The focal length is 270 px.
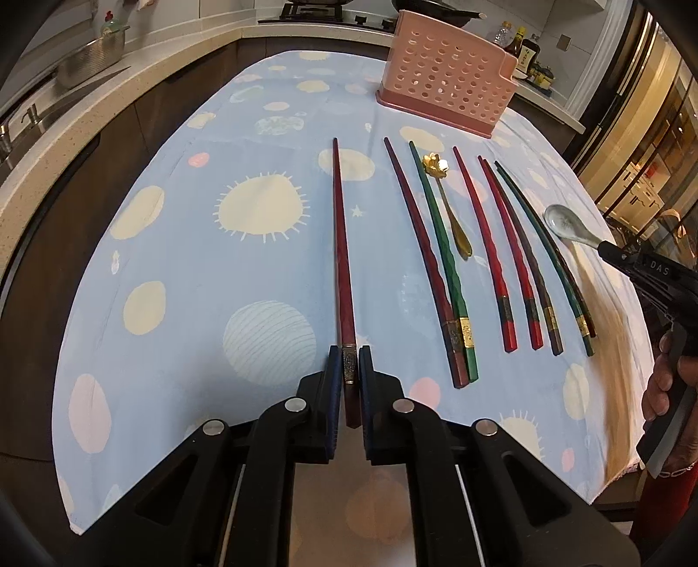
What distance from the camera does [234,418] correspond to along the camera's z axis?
0.11 meters

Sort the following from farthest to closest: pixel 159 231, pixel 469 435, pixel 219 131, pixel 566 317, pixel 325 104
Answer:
pixel 325 104, pixel 219 131, pixel 566 317, pixel 159 231, pixel 469 435

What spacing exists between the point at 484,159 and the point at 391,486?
33.6cm

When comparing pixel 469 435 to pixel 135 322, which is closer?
pixel 469 435

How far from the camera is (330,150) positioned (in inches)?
8.69

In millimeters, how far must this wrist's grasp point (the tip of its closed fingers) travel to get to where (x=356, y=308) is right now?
29

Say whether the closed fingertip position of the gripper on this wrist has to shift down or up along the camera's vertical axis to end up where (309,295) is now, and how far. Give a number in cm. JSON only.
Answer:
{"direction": "up", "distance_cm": 2.8}

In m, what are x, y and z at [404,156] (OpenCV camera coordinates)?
(0.054, -0.123, 0.238)

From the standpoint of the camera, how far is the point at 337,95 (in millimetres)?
295

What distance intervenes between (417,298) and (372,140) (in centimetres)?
17.4

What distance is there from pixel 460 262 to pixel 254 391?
158 millimetres

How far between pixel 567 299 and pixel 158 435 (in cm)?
32.2

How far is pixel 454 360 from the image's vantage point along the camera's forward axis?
5.55 inches

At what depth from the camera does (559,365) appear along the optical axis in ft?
0.50

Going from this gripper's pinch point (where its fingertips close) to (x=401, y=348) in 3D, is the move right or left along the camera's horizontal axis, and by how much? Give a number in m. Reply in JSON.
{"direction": "right", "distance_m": 0.029}

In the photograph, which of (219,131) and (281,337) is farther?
(219,131)

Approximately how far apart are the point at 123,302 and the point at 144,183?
0.386 ft

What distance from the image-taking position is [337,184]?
0.647 feet

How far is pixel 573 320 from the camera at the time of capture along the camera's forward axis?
0.18 meters

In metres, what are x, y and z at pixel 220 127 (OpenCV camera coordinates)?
(-0.134, -0.161, 0.222)

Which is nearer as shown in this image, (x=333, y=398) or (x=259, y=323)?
(x=333, y=398)

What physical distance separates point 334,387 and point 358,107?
0.32m

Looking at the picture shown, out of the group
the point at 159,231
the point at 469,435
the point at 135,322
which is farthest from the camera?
the point at 159,231

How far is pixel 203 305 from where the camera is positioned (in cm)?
13.3

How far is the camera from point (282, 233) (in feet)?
0.55

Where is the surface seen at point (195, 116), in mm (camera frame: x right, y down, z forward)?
(-180, -195, 232)

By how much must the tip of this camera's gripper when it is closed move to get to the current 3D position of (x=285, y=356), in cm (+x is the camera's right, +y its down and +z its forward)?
(-3.2, 0.3, -0.1)
